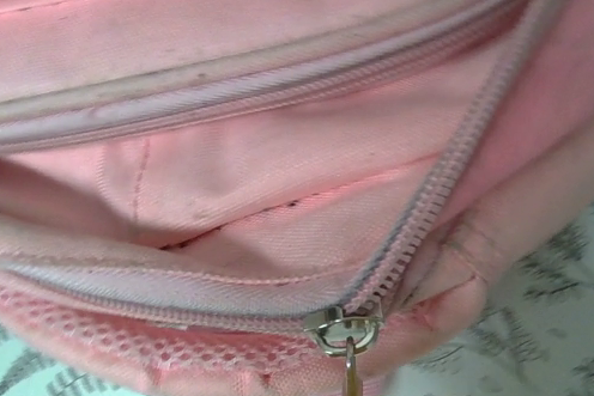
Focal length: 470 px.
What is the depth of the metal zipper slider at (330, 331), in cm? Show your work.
Real span ≈ 1.7 cm
Edges: (304, 331), (379, 331)
Span in pixels = 379 - 304 = 75 px
Depth = focal length · real span / span in pixels = 470 · 1.7 / 75 = 10.7 cm
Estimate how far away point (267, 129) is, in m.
0.123
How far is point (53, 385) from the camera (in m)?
0.179
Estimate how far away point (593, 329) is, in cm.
15.0
